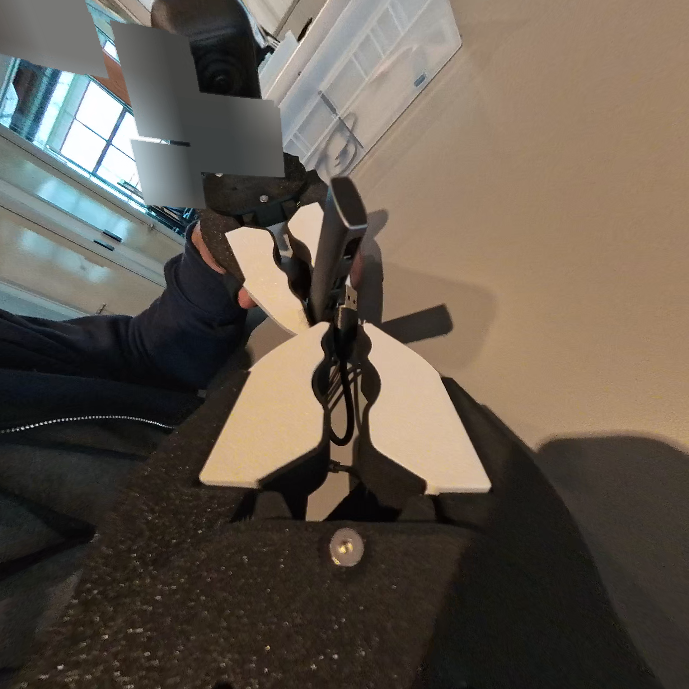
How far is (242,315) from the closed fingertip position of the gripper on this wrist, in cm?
24.3

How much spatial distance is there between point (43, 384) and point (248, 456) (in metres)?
0.308

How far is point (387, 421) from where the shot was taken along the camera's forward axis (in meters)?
0.079

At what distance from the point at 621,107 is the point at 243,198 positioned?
0.219m

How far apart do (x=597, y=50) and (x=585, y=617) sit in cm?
28.6

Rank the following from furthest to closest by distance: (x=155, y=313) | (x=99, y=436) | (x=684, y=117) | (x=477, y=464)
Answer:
(x=155, y=313) > (x=99, y=436) > (x=684, y=117) > (x=477, y=464)

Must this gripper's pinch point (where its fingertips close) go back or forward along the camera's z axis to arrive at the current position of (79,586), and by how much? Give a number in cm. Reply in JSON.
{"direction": "back", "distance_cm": 9.7}

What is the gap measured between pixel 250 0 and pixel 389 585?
21.917ft

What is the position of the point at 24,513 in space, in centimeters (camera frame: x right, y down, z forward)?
(-22.3, 11.8, 20.2)

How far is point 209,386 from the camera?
0.381 m

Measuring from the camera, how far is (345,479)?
17.5 cm

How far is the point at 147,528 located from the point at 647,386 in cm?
15.4

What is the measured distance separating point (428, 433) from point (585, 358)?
0.292 ft

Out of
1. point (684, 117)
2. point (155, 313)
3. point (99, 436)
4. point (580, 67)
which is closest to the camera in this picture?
point (684, 117)

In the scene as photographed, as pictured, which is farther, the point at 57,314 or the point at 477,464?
the point at 57,314

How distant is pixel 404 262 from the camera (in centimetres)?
22.0

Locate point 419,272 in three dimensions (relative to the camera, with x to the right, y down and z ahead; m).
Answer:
(0.053, -0.051, 0.205)

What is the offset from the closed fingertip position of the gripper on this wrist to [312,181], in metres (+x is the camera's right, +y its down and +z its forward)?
(-0.024, -0.109, 0.063)

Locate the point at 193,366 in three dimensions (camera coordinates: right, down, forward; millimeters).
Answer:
(-188, 28, 359)

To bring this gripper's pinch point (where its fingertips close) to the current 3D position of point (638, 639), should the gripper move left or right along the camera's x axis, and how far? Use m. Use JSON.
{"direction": "right", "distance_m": 0.083}

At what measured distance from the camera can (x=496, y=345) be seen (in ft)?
0.478

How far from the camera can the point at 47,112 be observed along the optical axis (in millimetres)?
3394

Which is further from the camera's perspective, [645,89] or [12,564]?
[12,564]

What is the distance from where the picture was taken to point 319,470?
7.5 centimetres

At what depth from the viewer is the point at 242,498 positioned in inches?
2.39

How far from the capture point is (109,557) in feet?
0.166

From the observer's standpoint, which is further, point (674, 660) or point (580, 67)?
point (580, 67)
